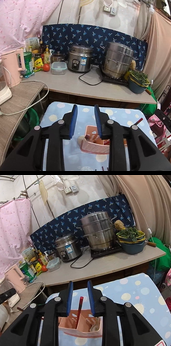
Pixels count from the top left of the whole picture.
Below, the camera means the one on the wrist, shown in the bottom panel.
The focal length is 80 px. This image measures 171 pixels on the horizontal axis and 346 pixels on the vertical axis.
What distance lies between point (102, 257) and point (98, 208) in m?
0.607

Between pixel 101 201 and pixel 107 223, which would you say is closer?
pixel 107 223

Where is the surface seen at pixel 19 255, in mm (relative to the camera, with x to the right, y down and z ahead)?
(-876, -80, 837)

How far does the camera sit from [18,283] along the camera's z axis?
0.529 metres

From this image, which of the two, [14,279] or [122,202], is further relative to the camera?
[122,202]

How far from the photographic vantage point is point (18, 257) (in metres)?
0.798

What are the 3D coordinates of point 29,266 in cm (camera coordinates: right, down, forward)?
(-64.5, 6.4, 78.1)

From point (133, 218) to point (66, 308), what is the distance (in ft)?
3.367

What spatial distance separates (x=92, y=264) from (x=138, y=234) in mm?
426

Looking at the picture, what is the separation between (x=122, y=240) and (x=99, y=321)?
55.9cm

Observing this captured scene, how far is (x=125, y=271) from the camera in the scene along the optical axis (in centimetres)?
63.4

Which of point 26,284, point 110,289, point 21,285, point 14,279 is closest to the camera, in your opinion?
point 110,289

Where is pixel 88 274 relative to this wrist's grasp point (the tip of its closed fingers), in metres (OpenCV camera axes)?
(0.025, 0.051, 0.422)

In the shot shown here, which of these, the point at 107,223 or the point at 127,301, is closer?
the point at 127,301

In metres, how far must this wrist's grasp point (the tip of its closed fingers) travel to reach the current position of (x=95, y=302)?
0.056

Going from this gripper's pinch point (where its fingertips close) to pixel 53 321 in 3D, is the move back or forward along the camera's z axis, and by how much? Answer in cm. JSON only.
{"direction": "back", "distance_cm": 8.2}

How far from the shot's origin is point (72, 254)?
801mm

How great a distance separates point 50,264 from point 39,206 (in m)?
0.933

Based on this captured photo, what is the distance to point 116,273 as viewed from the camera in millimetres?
624

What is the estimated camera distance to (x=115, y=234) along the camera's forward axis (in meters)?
0.676

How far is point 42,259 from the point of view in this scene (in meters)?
0.942

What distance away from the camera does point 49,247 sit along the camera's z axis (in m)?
1.121

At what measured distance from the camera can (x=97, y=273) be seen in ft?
1.729

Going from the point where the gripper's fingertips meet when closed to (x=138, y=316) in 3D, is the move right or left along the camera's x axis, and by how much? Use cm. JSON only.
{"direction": "right", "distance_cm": 5.4}

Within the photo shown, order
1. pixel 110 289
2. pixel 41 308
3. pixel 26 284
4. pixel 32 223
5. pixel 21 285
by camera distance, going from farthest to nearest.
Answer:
pixel 32 223 > pixel 26 284 > pixel 21 285 > pixel 110 289 > pixel 41 308

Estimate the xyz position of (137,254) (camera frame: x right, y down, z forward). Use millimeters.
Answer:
(407, -53, 542)

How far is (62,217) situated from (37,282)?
31.22 inches
